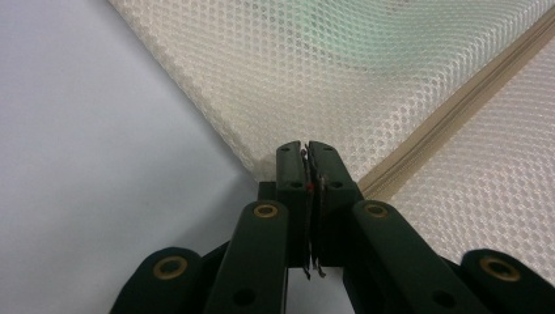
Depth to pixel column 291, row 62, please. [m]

0.138

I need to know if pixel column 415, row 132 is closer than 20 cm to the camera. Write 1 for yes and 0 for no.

1

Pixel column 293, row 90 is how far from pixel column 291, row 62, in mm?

16

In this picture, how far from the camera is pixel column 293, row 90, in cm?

13.4

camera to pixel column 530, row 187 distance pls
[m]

0.129

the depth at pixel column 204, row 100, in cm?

12.1

